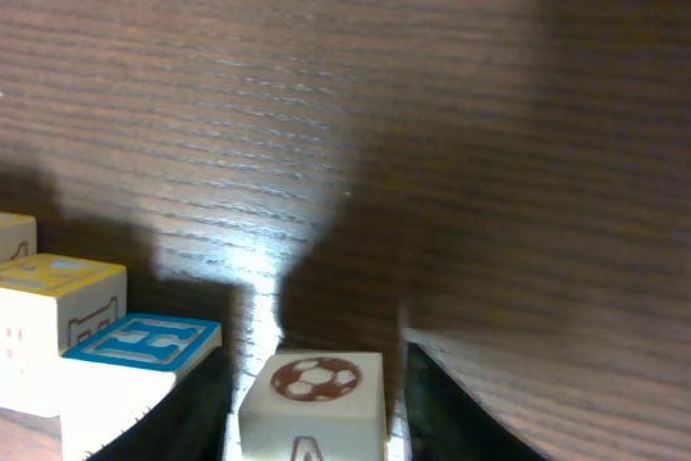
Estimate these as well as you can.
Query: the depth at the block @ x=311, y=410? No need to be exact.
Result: 0.08 meters
